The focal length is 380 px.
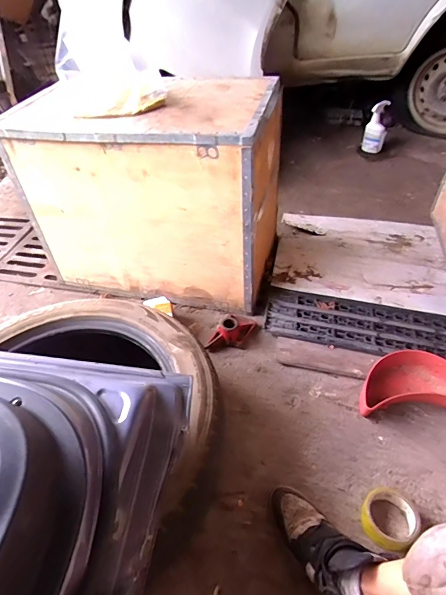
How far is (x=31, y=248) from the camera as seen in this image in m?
1.466

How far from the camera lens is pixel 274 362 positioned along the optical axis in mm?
1017

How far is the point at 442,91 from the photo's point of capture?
56.00 inches

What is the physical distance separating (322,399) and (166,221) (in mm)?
603

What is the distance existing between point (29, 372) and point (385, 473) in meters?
0.724

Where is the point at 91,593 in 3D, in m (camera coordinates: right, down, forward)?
(-0.150, 0.337, 0.433)

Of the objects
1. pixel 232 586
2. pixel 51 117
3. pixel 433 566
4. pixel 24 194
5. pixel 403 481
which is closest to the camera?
pixel 433 566

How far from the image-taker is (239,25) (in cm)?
137.5

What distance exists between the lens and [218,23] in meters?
1.402

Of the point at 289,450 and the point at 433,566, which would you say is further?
the point at 289,450

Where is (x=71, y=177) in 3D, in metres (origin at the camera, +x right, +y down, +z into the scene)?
(-0.389, -0.308, 0.976)

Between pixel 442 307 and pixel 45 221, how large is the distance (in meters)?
1.145

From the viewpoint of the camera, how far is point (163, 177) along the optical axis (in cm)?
91.3

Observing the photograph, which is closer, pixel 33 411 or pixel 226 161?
pixel 33 411

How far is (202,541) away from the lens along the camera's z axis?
717 millimetres

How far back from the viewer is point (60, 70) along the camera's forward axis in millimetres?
835

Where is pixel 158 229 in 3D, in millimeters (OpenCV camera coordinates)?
(-177, -186, 1033)

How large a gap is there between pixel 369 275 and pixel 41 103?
103.1cm

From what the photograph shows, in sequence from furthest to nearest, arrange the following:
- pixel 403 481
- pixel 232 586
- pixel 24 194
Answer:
pixel 24 194
pixel 403 481
pixel 232 586

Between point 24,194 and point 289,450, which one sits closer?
point 289,450

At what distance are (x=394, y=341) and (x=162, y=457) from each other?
0.694 metres

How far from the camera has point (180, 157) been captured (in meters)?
0.858

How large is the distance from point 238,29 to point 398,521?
1579 millimetres
